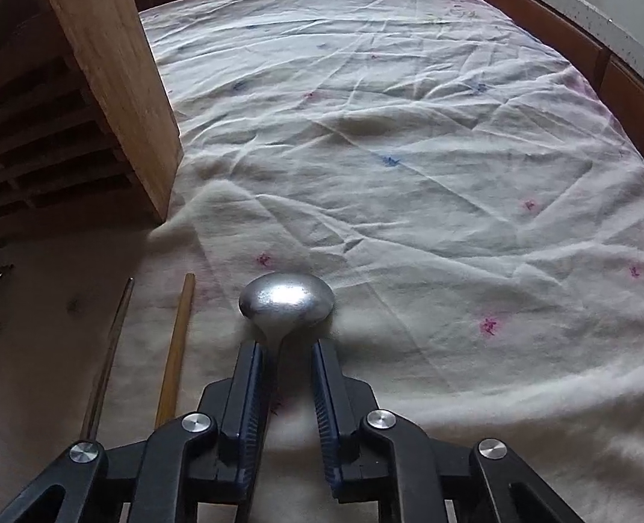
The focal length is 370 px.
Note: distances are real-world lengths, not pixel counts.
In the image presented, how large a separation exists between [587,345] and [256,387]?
0.124 metres

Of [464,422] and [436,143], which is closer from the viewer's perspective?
[464,422]

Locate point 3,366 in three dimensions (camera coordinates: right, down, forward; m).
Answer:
(-0.155, 0.054, 0.128)

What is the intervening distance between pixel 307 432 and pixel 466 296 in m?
0.076

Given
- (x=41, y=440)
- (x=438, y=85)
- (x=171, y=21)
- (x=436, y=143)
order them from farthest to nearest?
(x=171, y=21) > (x=438, y=85) > (x=436, y=143) > (x=41, y=440)

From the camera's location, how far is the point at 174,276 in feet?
0.495

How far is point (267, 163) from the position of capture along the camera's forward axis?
0.606ft

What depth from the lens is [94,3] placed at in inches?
3.87

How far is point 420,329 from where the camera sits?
0.421ft

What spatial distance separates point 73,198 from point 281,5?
32.2 cm

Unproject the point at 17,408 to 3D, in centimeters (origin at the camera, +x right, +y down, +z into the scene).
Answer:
(-13.6, 6.9, 11.6)

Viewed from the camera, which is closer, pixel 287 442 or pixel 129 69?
pixel 287 442

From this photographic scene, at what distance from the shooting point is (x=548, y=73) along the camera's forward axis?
222mm

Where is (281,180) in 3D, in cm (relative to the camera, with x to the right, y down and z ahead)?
(-1.9, -4.0, 17.7)

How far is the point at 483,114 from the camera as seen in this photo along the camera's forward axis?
19.6cm

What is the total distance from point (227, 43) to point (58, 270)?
0.822ft

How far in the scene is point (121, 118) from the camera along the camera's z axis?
13.0 cm

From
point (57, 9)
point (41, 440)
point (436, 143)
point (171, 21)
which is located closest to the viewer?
point (57, 9)

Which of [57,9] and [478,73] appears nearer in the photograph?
[57,9]

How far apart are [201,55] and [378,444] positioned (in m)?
0.325

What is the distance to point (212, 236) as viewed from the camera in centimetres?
16.1

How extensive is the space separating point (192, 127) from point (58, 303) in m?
0.134

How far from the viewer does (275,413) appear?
11.6 cm
